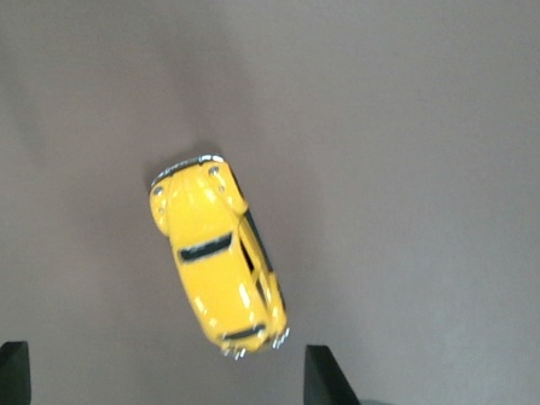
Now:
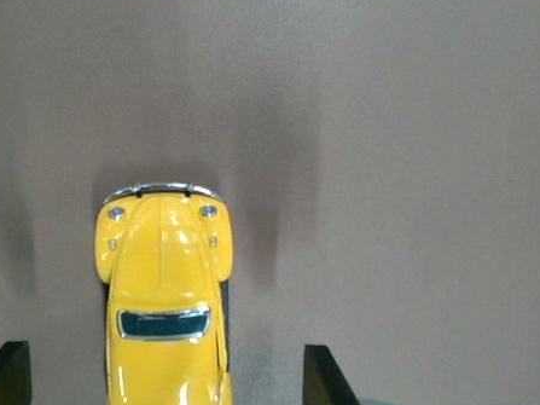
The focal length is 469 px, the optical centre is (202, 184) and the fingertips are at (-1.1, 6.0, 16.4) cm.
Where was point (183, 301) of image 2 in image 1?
[214, 232]
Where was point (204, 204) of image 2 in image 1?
[210, 167]
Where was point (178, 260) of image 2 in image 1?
[203, 207]
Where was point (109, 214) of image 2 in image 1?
[154, 193]
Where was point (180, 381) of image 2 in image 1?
[231, 281]
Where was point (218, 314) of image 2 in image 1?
[240, 234]
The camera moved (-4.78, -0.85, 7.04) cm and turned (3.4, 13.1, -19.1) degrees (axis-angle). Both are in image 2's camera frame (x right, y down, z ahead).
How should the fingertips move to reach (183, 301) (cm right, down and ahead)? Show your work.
Match in image 1: (214, 232)
Lens distortion: small
Corrected for the turn = (214, 232) rotated by (-3.4, -13.1, 19.1) degrees = (85, 245)
Parallax in x = 85 - 183 = -98 px
Pixels from centre = 85 - 202 = -117 px
Depth = (focal length × move right - pixels from centre × move ahead) / parallax = (469 × (-4.78) - (-117) × 7.04) / (-98) = (-2241.82 - (-823.68)) / (-98) = -1418.14 / (-98) = 14.5 cm
Right of the camera = (x - centre x) × depth / focal length = (183 - 202) × 14.5 / 469 = -0.6 cm
Down from the camera = (y - centre y) × depth / focal length = (301 - 184) × 14.5 / 469 = 3.6 cm
Offset = (right, down, depth) - fingertips = (-0.6, 3.6, 14.5) - (-1.1, 6.0, 16.4) = (0.5, -2.4, -1.9) cm
Between the fingers? no
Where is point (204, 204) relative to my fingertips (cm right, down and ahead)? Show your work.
Match in image 1: (210, 167)
Lens distortion: small
Corrected for the turn = (210, 167) rotated by (-3.4, -13.1, 19.1) degrees = (104, 180)
Parallax in x = 104 - 204 = -100 px
Pixels from centre = 104 - 202 = -98 px
Depth = (focal length × move right - pixels from centre × move ahead) / parallax = (469 × (-4.78) - (-98) × 7.04) / (-100) = (-2241.82 - (-689.92)) / (-100) = -1551.9 / (-100) = 15.5 cm
Right of the camera = (x - centre x) × depth / focal length = (204 - 202) × 15.5 / 469 = 0.1 cm
Down from the camera = (y - centre y) × depth / focal length = (204 - 184) × 15.5 / 469 = 0.7 cm
Offset = (right, down, depth) - fingertips = (0.1, 0.7, 15.5) - (-1.1, 6.0, 16.4) = (1.2, -5.3, -0.9) cm
Between the fingers? no
